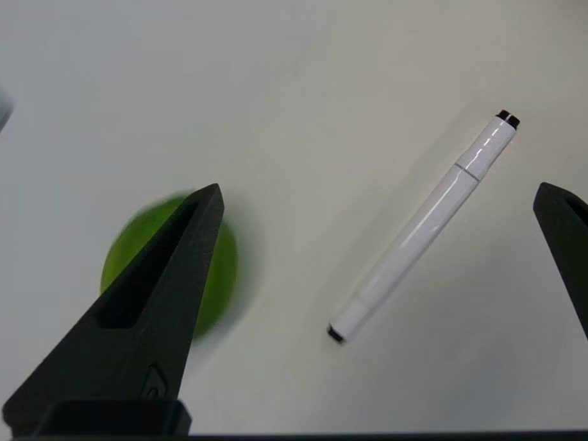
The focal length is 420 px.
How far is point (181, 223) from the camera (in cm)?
10.0
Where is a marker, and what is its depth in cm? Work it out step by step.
Pixel: (462, 178)
Edges: (335, 339), (512, 115)
Size in the image = sqrt((512 - 335)^2 + (339 - 115)^2) = 285 px
Physical size: about 16.0 cm
Depth = focal length * physical size / size in the image = 420 * 16.0 / 285 = 23.6 cm
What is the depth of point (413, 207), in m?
0.234
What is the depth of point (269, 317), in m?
0.253
